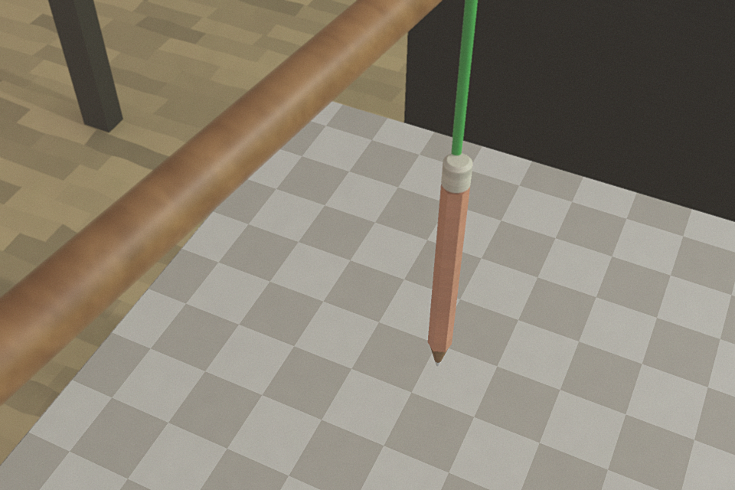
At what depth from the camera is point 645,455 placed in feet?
1.820

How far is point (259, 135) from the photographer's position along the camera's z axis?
5.62 inches

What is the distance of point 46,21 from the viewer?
2.429 metres

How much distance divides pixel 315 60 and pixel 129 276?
5.0 centimetres

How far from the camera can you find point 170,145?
6.827 feet

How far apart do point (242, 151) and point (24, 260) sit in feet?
6.000

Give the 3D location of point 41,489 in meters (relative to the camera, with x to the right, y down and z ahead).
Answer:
(-0.195, 0.146, 0.539)

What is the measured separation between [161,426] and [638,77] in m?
0.620

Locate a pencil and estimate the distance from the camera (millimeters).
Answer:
(449,251), 253 millimeters

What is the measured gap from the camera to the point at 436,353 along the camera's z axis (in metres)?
0.290

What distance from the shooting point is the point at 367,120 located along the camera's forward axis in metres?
0.775

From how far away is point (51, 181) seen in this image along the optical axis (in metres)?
1.999

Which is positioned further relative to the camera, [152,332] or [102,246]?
[152,332]

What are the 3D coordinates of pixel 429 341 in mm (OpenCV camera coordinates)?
(20, 31, 288)

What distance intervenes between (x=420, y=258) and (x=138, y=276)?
54.2 centimetres

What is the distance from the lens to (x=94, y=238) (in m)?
0.125

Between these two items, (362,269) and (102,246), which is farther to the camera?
(362,269)
